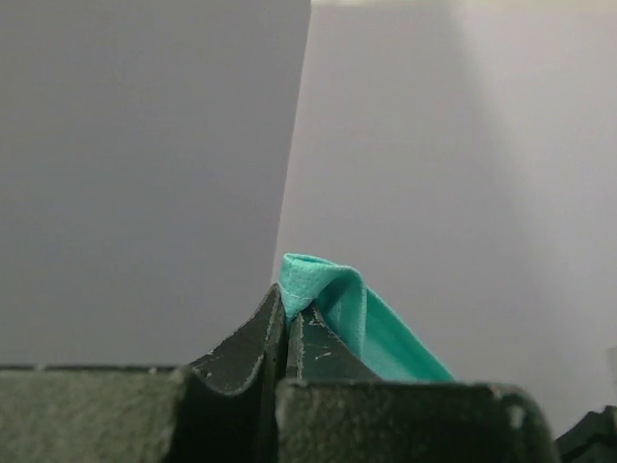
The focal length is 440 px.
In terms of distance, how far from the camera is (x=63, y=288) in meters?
0.56

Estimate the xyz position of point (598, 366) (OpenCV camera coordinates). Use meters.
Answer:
(0.378, 0.175, 0.551)

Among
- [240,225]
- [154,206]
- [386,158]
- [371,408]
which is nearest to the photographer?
[371,408]

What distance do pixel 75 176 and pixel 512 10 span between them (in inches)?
24.62

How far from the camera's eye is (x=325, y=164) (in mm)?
792

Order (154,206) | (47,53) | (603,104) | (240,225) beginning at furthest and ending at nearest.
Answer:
1. (240,225)
2. (154,206)
3. (603,104)
4. (47,53)

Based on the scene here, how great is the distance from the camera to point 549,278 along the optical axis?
57.8 centimetres

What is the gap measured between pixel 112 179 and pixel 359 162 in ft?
1.28

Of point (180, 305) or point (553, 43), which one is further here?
point (180, 305)

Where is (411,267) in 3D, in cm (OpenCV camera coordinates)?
(16.6, 5.8, 69.6)

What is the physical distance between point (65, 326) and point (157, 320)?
14.6 centimetres

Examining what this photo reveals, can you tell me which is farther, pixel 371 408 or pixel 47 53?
pixel 47 53

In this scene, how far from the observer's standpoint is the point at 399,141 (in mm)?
706

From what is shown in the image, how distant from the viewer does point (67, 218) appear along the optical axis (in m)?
0.55

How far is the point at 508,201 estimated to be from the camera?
605mm

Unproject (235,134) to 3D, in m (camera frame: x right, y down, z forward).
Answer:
(-0.123, -0.163, 0.736)

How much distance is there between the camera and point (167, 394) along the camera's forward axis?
0.111 ft

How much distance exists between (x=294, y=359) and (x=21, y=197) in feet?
1.77

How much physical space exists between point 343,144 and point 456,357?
0.40 meters

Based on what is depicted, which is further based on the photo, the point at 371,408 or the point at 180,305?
the point at 180,305

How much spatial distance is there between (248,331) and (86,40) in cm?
55.7

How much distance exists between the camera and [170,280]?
69.1 cm

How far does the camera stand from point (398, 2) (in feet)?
2.28
